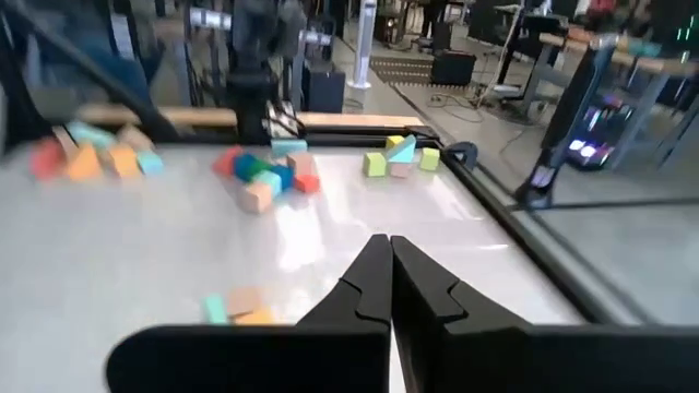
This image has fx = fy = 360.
**Question:** Horizontal and vertical move so the jaws point at the teal bar at (214, 310), in meters?
**Answer:** left: 0.137 meters; down: 0.162 meters

**Question:** Suppose you drive the end effector forward by 0.22 meters. Would you still come up short of the teal bar at (214, 310)? Write 1 for yes and 0 for no.
**Answer:** 0

